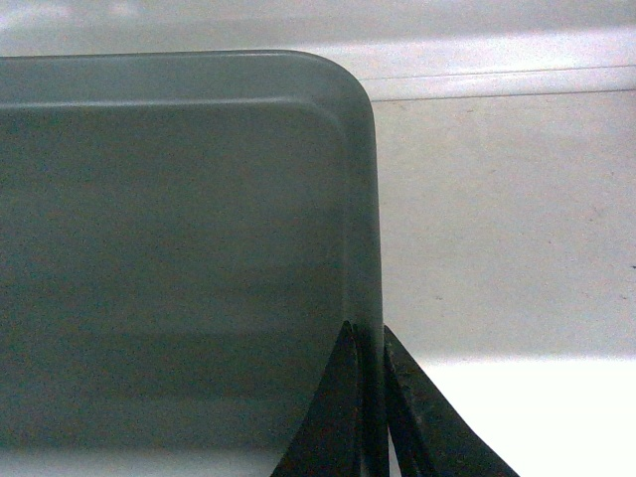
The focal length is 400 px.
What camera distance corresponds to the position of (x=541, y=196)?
0.256 metres

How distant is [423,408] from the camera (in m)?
0.071

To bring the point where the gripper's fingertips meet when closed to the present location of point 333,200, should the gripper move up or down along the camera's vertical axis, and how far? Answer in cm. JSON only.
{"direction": "up", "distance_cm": 3.7}

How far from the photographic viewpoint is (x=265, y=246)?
11.9cm

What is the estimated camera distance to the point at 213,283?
4.49 inches

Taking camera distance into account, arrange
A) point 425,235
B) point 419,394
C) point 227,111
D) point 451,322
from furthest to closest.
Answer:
point 425,235 → point 451,322 → point 227,111 → point 419,394

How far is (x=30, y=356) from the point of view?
0.105 m

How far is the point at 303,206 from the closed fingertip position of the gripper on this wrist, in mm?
46

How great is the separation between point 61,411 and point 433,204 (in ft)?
0.728

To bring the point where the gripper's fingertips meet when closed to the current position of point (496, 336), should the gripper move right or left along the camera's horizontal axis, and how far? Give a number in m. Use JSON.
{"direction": "right", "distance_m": 0.081}

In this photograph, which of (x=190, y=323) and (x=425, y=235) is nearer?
(x=190, y=323)

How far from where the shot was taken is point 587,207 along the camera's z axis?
9.80 inches

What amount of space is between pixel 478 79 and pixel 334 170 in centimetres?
22.8

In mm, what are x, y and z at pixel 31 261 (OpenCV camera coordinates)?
(-89, 5, 120)

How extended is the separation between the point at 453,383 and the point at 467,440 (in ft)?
0.464

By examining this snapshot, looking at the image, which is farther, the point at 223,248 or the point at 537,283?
the point at 537,283

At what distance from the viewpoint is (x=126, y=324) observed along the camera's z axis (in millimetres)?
109

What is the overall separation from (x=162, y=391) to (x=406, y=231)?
18.1cm

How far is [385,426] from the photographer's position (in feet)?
0.266

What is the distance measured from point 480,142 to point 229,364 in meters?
0.253

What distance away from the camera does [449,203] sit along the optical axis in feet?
0.847

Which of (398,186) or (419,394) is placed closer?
(419,394)

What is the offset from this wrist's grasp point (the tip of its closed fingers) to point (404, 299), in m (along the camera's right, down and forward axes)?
(0.036, 0.007, 0.120)

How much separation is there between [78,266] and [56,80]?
3.06 inches

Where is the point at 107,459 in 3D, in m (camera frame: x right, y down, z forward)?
(-0.050, 0.050, 0.092)

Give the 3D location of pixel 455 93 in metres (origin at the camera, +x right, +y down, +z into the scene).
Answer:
(0.104, -0.120, 0.311)

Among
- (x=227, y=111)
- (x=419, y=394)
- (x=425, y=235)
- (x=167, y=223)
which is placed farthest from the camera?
(x=425, y=235)
